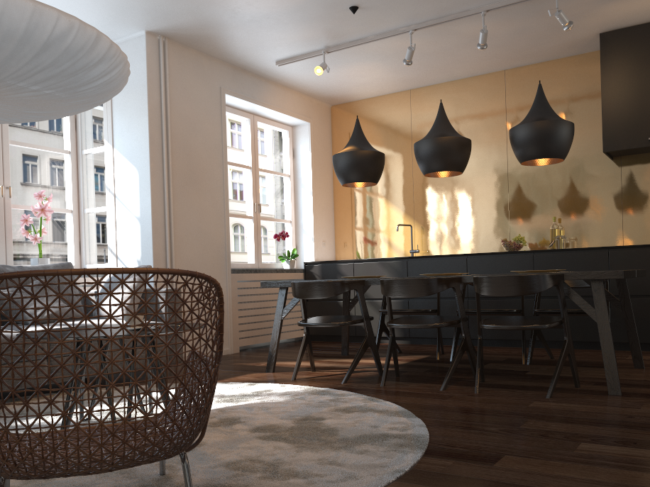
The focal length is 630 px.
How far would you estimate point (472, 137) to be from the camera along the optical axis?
6.73 m

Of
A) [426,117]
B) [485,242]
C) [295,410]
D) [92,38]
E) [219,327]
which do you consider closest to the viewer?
[219,327]

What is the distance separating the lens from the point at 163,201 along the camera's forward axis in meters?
5.38

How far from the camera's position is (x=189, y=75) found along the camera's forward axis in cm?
575

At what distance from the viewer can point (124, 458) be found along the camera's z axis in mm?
1570

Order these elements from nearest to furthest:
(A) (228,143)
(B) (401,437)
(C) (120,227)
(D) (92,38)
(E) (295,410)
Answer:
(D) (92,38), (B) (401,437), (E) (295,410), (C) (120,227), (A) (228,143)

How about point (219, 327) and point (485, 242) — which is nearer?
point (219, 327)

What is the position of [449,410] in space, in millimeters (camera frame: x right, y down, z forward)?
(626, 838, 3099)

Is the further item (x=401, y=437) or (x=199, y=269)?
(x=199, y=269)

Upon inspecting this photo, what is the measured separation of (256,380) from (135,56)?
2.98m

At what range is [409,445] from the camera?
243 cm

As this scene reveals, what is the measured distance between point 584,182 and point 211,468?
5057mm

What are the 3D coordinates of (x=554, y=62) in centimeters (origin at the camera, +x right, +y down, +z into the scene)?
(227, -178, 630)

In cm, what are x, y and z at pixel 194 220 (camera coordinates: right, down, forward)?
(-117, -21, 568)

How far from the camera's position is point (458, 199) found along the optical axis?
6795 mm

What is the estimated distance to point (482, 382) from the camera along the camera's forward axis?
12.7ft

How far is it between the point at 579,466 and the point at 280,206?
52.5m

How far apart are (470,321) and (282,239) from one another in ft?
7.17

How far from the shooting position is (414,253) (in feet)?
23.1

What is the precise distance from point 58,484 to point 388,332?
145 inches

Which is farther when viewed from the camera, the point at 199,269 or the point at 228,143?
the point at 228,143

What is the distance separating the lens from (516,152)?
4170 millimetres

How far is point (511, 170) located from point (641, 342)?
2.19 m
